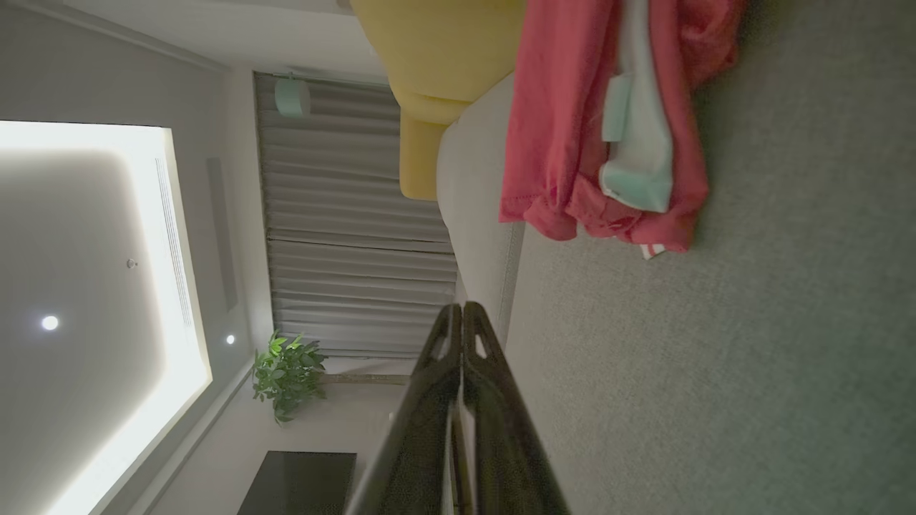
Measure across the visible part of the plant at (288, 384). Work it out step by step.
Physical size: about 72.3 cm
Edges: (288, 421), (289, 343)
Size in the image = sqrt((289 - 288)^2 + (421 - 343)^2) = 78 px
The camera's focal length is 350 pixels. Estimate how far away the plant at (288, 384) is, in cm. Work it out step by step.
Depth = focal length * physical size / size in the image = 350 * 72.3 / 78 = 324.4 cm
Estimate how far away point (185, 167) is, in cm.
282.1
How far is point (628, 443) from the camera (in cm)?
17.9
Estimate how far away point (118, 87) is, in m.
2.089
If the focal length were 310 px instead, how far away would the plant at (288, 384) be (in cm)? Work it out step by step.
Depth = focal length * physical size / size in the image = 310 * 72.3 / 78 = 287.3 cm
